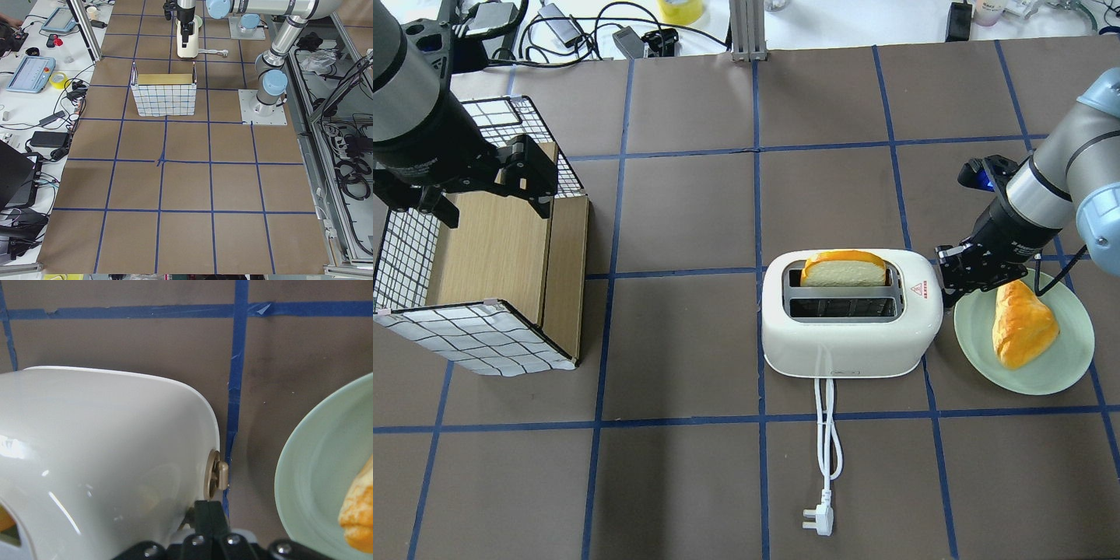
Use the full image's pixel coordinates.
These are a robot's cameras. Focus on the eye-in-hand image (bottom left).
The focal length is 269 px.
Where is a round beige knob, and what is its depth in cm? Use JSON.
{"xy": [215, 475], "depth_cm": 20.9}
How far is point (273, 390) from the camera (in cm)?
22.0
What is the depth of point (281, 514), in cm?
22.6
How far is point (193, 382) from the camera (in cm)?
24.0
